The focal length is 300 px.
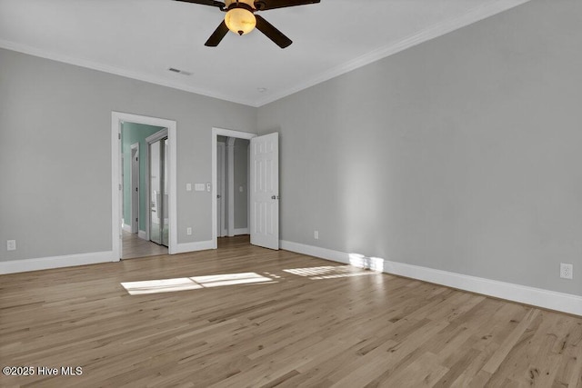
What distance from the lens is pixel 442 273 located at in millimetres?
3414

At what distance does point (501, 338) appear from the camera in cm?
217

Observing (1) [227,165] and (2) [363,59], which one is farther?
(1) [227,165]

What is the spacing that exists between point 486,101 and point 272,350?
3116mm

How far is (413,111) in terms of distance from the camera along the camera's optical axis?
371 cm

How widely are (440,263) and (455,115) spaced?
167 cm

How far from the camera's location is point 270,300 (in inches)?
116

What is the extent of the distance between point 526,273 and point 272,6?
3345 millimetres

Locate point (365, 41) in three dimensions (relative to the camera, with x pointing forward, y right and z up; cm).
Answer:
(379, 93, 192)

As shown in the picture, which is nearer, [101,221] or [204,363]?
[204,363]

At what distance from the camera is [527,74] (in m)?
2.85

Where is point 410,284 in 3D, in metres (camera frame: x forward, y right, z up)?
(3.44, 1.36, -1.03)

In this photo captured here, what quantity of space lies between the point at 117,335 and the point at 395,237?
3140mm

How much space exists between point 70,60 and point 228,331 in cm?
440

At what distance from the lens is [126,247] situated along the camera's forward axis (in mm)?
5859

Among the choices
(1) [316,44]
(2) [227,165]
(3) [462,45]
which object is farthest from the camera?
(2) [227,165]

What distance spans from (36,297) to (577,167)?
5158mm

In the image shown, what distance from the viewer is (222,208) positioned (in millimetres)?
7543

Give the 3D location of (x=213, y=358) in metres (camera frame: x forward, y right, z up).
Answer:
(1.90, -0.49, -1.03)

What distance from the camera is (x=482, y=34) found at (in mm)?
3135

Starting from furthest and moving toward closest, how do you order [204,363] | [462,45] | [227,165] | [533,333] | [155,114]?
[227,165] → [155,114] → [462,45] → [533,333] → [204,363]

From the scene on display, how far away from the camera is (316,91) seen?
5.00 m

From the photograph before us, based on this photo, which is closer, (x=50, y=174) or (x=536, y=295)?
(x=536, y=295)
